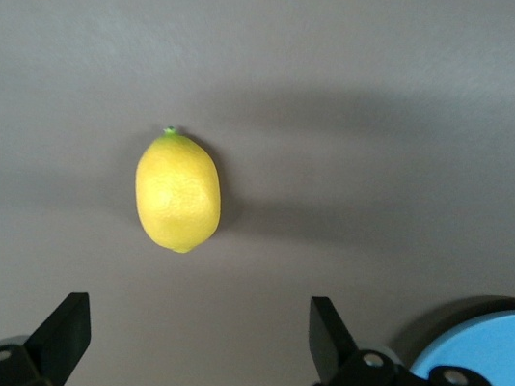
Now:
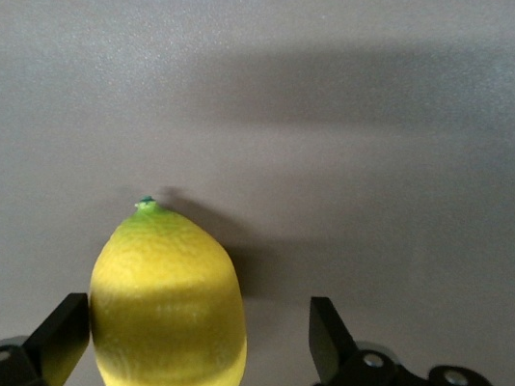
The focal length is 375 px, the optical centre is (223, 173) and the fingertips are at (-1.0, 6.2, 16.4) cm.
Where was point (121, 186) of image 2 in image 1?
[151, 124]
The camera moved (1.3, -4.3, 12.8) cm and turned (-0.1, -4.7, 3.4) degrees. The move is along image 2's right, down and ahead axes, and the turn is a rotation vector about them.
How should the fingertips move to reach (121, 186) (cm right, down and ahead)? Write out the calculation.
Same point in image 1: (151, 124)
Lens distortion: small
Without the rotation = (151, 124) rotated by (0.1, 4.7, -3.4) degrees = (180, 127)
Shift in x = 180 - 121 = 59 px
Pixels from centre = 180 - 223 = -43 px
Depth = (focal length × move right - pixels from centre × move ahead) / shift = (375 × 1.3 - (-43) × 12.8) / 59 = (487.5 - (-550.4)) / 59 = 1037.9 / 59 = 17.6 cm
Right of the camera = (x - centre x) × depth / focal length = (121 - 223) × 17.6 / 375 = -4.8 cm
Down from the camera = (y - centre y) × depth / focal length = (186 - 173) × 17.6 / 375 = 0.6 cm
From the fingertips = (right, down, depth) - fingertips = (-4.8, 0.6, 17.6) - (-1.0, 6.2, 16.4) = (-3.8, -5.6, 1.2) cm
Is that point where the fingertips would close? no
